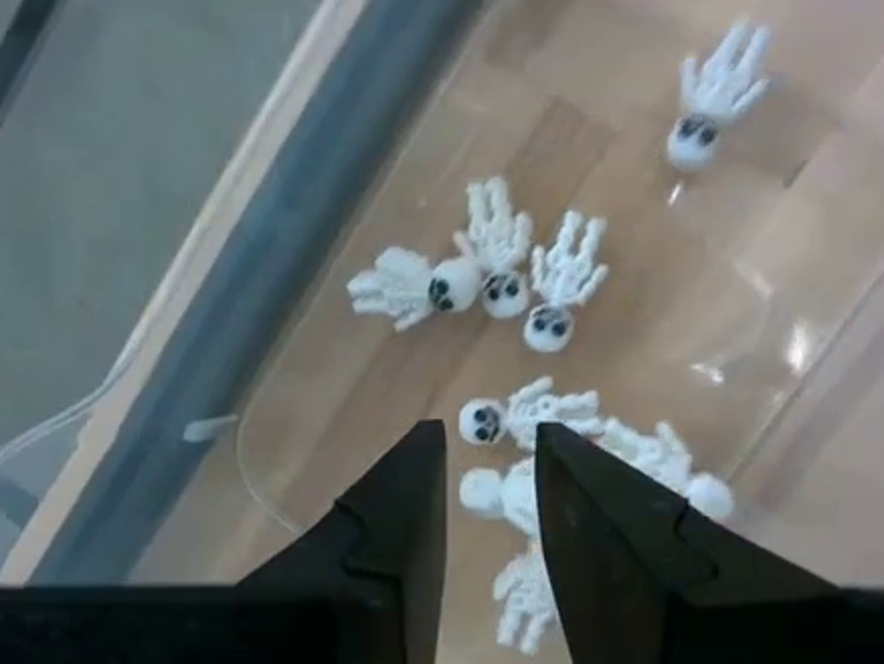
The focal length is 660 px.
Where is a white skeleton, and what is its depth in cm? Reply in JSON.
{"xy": [725, 90], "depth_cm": 16.2}
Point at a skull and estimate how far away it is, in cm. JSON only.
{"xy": [551, 322], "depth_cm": 16.0}
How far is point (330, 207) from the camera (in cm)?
18.1
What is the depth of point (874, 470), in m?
0.16
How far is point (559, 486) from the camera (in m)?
0.09
